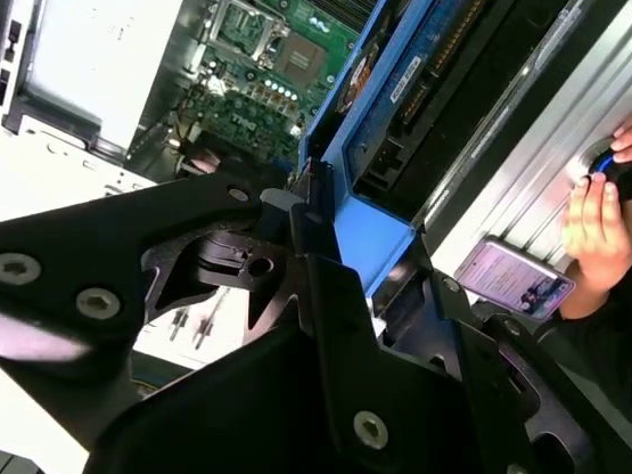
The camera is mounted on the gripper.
**Tell me how far into the scene the point at (501, 399) sits, measured from the camera. Answer in millimetres. Digits only.**
84

**Where along the depth axis is the point at (548, 191), counting from the camera in millimetres? Digits only.**
550

**Give me the depth of the point at (543, 60). Answer in millimetres. Digits only.**
311

**How much distance separates the camera from the point at (486, 252) in millimetres? Digits only.**
577

